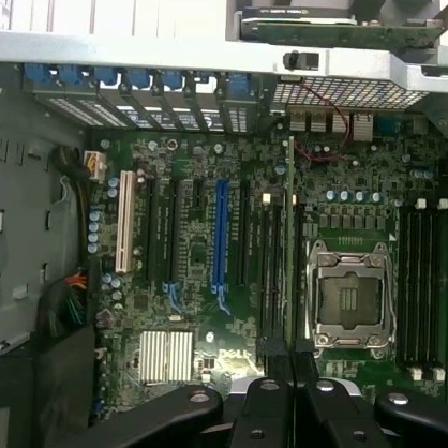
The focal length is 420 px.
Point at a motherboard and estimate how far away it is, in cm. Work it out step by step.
Position in the image: (233, 243)
Opposite edges: (103, 274), (446, 256)
Span in pixels = √((446 - 103)² + (274 - 256)²) = 343 px
Physical span ≈ 30.4 cm
Depth = focal length · physical span / span in pixels = 420 · 30.4 / 343 = 37.2 cm
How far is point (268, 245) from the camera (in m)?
0.375
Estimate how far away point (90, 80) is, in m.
0.265
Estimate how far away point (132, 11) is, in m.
0.398
